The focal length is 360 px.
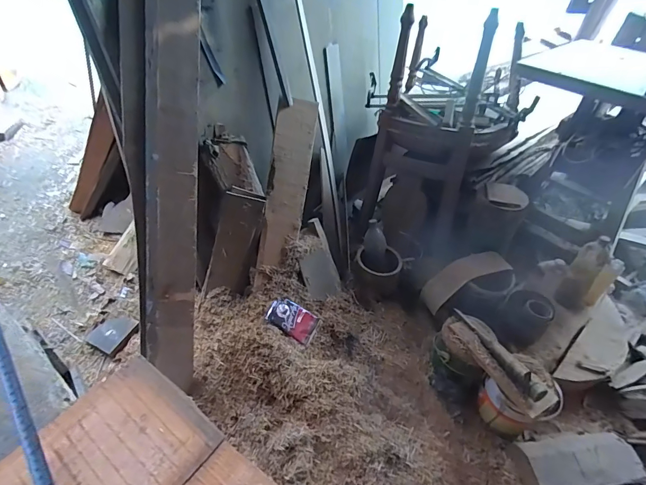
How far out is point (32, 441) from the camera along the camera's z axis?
0.42 meters

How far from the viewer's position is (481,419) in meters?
1.10

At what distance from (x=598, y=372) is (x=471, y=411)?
443 mm

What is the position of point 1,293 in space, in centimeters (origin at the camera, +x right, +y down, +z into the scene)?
(-115.0, 18.3, 130.0)

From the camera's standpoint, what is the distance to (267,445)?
95.6 centimetres

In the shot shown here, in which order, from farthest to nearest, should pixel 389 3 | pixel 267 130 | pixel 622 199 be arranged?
pixel 389 3 → pixel 622 199 → pixel 267 130

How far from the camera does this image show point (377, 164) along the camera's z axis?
4.957 ft

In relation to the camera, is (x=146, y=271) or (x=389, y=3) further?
(x=389, y=3)

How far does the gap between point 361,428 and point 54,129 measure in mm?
2474

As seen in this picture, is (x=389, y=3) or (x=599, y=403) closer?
(x=599, y=403)

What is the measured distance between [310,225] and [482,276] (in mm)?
620

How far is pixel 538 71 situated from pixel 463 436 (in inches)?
51.84

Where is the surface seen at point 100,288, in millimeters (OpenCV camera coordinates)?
(-844, 174, 1379)

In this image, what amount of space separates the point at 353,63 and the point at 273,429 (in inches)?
56.73

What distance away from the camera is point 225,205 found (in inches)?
44.08

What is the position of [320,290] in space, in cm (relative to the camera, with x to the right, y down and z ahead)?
(-1.0, 16.1, 122.0)

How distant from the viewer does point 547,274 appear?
1.26 m

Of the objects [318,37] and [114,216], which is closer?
[318,37]

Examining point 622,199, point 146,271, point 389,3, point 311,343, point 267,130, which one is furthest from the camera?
point 389,3

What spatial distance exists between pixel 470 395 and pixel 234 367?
717 millimetres

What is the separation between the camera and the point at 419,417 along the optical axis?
1.06 meters

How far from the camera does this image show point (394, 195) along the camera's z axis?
1.48 m

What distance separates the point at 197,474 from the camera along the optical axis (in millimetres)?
571
